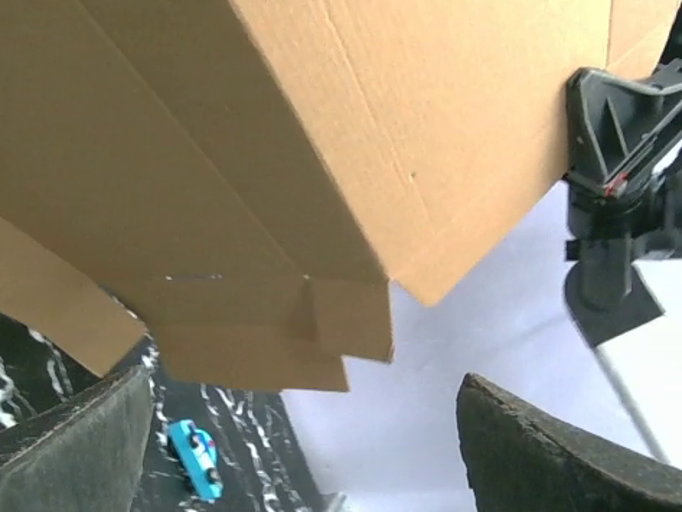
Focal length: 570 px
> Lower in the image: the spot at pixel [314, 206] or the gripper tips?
the gripper tips
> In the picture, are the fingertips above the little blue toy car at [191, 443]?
yes
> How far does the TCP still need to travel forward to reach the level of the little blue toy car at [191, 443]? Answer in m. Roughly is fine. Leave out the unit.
0.16
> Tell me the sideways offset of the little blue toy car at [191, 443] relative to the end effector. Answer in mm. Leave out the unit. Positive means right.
-108
